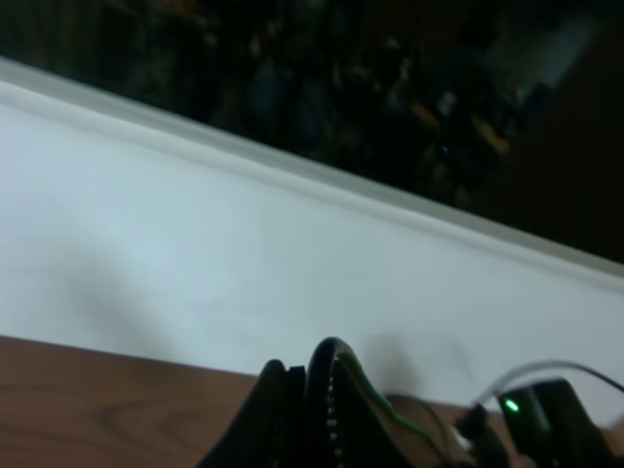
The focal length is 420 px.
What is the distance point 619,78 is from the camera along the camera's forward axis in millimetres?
1115

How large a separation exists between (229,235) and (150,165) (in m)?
0.127

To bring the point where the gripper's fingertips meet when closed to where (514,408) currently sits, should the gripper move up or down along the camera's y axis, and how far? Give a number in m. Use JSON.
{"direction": "down", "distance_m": 0.136}

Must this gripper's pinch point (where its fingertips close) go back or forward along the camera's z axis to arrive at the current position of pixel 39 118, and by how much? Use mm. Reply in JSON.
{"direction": "forward", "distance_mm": 323}

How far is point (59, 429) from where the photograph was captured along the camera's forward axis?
20.63 inches

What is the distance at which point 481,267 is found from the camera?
62.3 centimetres

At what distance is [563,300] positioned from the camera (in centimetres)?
69.7

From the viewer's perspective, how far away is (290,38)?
1178 millimetres

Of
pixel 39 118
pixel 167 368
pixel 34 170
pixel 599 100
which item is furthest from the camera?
pixel 599 100

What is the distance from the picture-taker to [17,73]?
0.417 m

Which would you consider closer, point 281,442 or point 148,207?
point 281,442

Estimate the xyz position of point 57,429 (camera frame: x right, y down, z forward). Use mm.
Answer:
(-321, 247, 523)

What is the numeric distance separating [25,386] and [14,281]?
0.464 ft

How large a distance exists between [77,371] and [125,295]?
138 mm

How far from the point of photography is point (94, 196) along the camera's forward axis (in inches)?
18.72

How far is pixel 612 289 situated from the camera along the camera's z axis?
699mm

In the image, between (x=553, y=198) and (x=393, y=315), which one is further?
(x=553, y=198)

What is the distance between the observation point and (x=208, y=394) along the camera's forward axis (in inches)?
25.49

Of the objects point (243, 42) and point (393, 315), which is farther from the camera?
point (243, 42)

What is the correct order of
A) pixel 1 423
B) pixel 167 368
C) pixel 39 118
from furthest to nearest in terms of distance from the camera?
1. pixel 167 368
2. pixel 1 423
3. pixel 39 118

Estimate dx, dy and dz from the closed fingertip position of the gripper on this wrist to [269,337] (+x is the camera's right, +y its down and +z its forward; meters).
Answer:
(-0.063, 0.126, 0.558)

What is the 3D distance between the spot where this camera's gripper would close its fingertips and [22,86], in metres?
0.453

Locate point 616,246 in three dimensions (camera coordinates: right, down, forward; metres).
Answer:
(0.806, 0.033, 1.119)

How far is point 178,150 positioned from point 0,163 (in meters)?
0.186

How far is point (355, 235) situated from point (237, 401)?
330 mm

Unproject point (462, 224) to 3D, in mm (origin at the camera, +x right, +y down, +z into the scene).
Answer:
(211, -14, 598)

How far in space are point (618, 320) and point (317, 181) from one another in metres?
0.628
